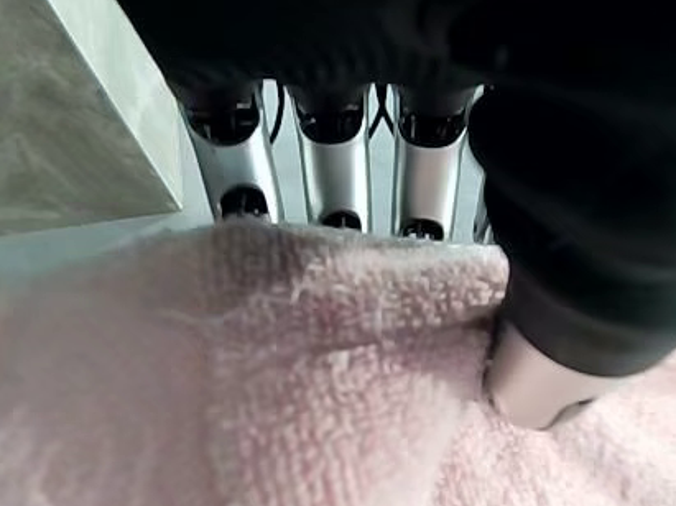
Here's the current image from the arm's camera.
The estimated depth of pixel (247, 335) from the camera is 12 centimetres.
Relative to the camera, pixel (290, 437) sits at a depth of 10 centimetres.
Of pixel (367, 334) and pixel (285, 33), the one farther from the camera is pixel (367, 334).
The distance from the camera to pixel (206, 416) is 11 centimetres.
The depth of pixel (359, 301) is 12 centimetres.
